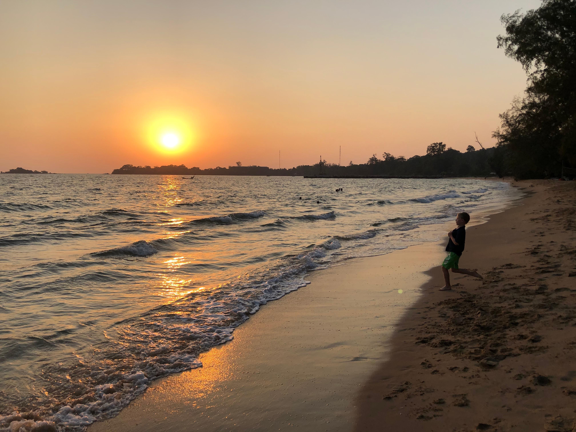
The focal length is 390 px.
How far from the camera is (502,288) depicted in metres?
6.80

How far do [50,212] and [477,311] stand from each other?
28.6 m

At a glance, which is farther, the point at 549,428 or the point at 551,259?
the point at 551,259

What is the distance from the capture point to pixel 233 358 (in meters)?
5.19

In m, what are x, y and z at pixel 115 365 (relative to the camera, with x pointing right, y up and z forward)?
(-2.20, -1.91, 4.99)

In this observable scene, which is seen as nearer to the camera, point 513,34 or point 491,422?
point 491,422

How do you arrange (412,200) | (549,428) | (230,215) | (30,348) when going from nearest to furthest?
(549,428) < (30,348) < (230,215) < (412,200)

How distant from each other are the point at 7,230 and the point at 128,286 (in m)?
12.6

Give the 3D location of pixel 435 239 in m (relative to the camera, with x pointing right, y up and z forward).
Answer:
(5.67, -0.92, 15.02)

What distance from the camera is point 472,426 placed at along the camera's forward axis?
10.4 feet

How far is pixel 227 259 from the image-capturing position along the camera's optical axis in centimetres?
1229

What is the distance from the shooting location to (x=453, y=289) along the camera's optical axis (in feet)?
24.6

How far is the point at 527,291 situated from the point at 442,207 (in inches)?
1044

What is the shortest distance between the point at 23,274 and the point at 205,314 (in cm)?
575

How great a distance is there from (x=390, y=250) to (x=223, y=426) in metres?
10.4

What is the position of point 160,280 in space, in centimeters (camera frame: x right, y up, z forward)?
(-314, -158, 961)

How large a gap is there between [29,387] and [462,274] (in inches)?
313

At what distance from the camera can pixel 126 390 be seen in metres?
4.40

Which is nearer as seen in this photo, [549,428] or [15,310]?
[549,428]

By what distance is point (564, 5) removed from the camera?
902 inches

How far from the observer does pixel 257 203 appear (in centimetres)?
3956

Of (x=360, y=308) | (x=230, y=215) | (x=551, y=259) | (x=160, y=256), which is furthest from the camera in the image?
(x=230, y=215)

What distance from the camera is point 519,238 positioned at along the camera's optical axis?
12180 millimetres
